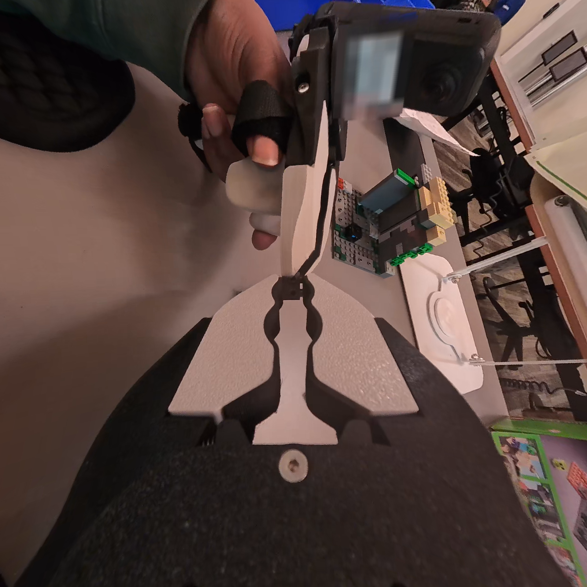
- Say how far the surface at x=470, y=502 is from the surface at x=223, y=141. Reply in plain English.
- The surface at x=470, y=502 and the surface at x=223, y=141 are 196 mm apart.
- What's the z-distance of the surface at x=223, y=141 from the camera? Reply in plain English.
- Measured from the camera, the surface at x=223, y=141 is 161 mm away.
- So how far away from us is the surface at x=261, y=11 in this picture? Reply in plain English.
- From where the picture was taken, the surface at x=261, y=11 is about 145 mm away.
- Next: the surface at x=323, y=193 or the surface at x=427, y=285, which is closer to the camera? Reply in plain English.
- Checking the surface at x=323, y=193 against the surface at x=427, y=285, the one with less depth is the surface at x=323, y=193.
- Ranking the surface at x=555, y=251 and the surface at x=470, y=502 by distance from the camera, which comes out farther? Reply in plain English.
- Between the surface at x=555, y=251 and the surface at x=470, y=502, the greater distance from the camera belongs to the surface at x=555, y=251.
